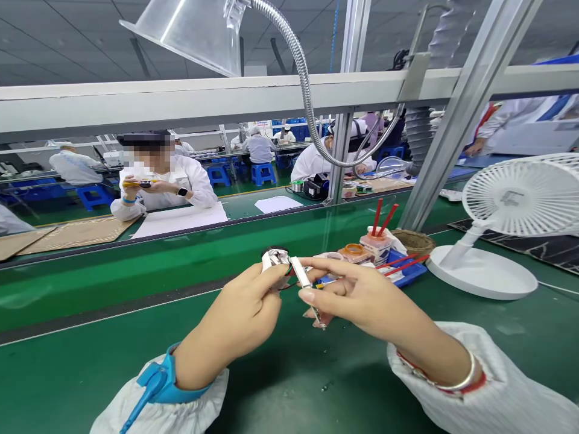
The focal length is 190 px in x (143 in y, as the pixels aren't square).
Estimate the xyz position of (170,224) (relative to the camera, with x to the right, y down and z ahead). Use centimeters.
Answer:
(-51.2, 4.1, 74.1)

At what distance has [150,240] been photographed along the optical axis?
0.644 meters

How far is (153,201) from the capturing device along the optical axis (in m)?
0.908

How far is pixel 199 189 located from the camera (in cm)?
88.3

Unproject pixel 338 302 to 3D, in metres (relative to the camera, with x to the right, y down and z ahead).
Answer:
(0.038, 0.092, 0.160)

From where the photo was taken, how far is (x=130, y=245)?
1.996 feet

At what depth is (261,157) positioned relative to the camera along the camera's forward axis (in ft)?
11.491

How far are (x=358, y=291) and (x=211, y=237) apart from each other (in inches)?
27.69

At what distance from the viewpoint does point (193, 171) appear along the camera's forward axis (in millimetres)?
879

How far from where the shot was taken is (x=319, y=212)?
3.569 ft

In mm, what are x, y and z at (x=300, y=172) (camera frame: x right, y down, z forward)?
(71, -416, 1329)

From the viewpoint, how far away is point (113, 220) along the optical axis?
2.719 ft

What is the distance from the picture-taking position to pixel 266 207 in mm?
893

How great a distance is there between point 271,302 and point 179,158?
990 mm
